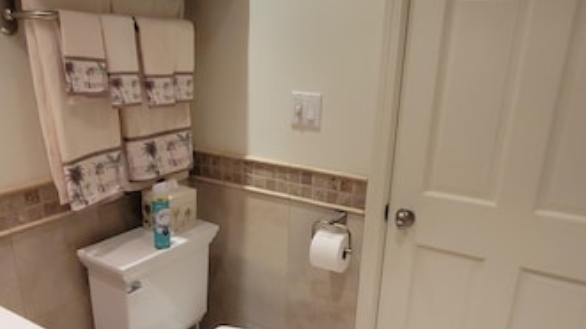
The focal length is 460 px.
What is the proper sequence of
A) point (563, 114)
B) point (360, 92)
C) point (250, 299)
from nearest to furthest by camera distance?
point (563, 114) → point (360, 92) → point (250, 299)

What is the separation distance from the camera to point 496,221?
4.42ft

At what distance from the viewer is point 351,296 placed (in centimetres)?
163

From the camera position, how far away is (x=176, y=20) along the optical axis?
5.10 feet

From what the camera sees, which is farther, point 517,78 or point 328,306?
point 328,306

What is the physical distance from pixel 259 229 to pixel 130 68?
2.40ft

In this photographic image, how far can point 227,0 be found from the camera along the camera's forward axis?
1.65 m

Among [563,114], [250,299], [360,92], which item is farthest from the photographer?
[250,299]

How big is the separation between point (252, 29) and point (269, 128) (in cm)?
34

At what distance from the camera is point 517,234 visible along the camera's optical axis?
1.33 meters

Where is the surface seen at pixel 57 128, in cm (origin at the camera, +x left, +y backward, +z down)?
(64, -127, -10)

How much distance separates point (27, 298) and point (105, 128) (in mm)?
567

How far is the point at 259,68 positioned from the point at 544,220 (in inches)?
39.8

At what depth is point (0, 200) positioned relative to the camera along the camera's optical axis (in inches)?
50.1

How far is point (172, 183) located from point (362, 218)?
0.66 m

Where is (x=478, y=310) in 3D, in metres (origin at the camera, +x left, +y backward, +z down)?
(-0.58, -1.43, 0.46)

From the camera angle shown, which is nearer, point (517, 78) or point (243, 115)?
point (517, 78)

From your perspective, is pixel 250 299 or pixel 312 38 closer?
pixel 312 38

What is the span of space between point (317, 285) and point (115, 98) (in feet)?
3.08

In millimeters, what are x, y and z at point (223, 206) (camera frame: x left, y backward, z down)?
(272, -1814, 168)

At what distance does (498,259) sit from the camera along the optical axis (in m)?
1.36

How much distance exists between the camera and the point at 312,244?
155cm

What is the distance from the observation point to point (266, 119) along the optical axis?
5.44ft
